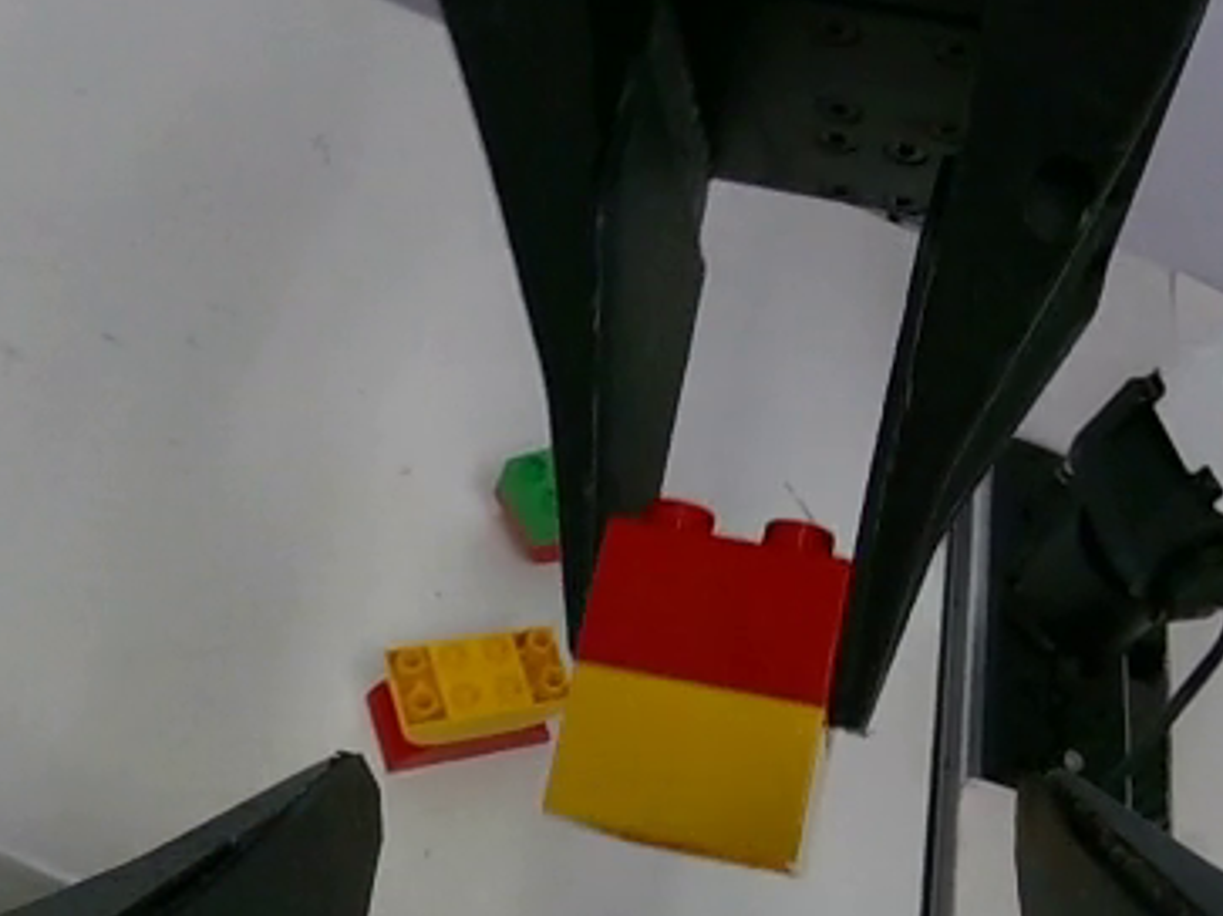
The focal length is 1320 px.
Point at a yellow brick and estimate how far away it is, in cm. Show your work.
Location: (662, 762)
Edge pixels: (557, 740), (809, 791)
Span in pixels = √((809 − 557)² + (791 − 740)²) = 257 px
True span ≈ 3.1 cm
Distance = focal length × true span / span in pixels = 1320 × 3.1 / 257 = 15.9 cm
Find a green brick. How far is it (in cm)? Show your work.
Location: (527, 493)
Edge pixels: (522, 457), (532, 547)
Span in pixels = √((532 − 522)² + (547 − 457)²) = 91 px
True span ≈ 3.6 cm
Distance = focal length × true span / span in pixels = 1320 × 3.6 / 91 = 52.2 cm
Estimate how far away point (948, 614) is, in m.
0.617
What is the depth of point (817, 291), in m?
0.689
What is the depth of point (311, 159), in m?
0.599
